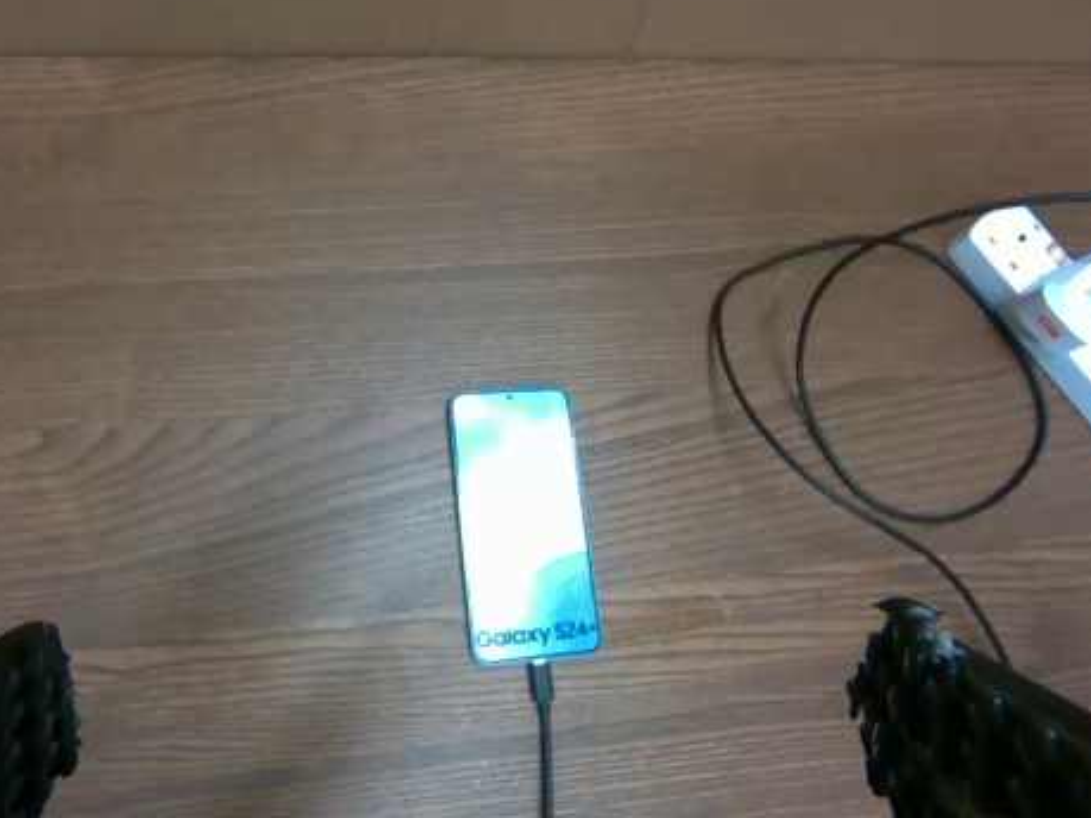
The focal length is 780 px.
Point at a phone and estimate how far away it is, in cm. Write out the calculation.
Pixel: (524, 536)
Endpoints: (510, 391), (536, 656)
Size in pixels = √((536 - 510)² + (656 - 391)²) = 266 px
Actual size ≈ 15.5 cm
Distance = focal length × actual size / size in pixels = 780 × 15.5 / 266 = 45.5 cm
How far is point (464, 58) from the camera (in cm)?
55.0
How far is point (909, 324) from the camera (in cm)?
54.1
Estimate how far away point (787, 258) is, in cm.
54.2
